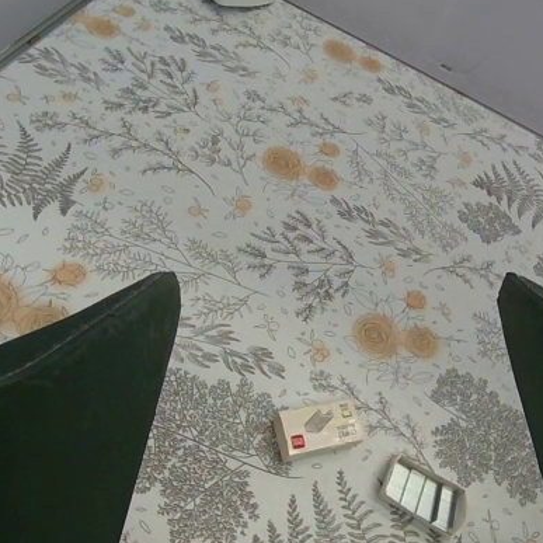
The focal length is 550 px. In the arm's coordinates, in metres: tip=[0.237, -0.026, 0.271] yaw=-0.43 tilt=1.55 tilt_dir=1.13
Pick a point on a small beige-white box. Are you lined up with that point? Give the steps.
Small beige-white box: pixel (326, 427)
Spot straight below the gripper: (183, 488)
Gap right in the image ≈ 0.084 m
Gap up in the image ≈ 0.042 m
Image right, in the arm's axes = (cos(yaw), sin(yaw)) = (cos(-0.43), sin(-0.43)) = (0.909, -0.417)
Image up, in the arm's axes = (-sin(yaw), cos(yaw)) = (0.417, 0.909)
Move = gap right · image right + gap up · image up = 0.084 · (0.909, -0.417) + 0.042 · (0.417, 0.909) = (0.094, 0.003) m
Goal = tip + move = (0.237, -0.026) + (0.094, 0.003) = (0.331, -0.023) m
Length of the move = √(0.094² + 0.003²) = 0.094 m
Lined up (within 0.02 m)? 0.094 ≥ 0.02, so no
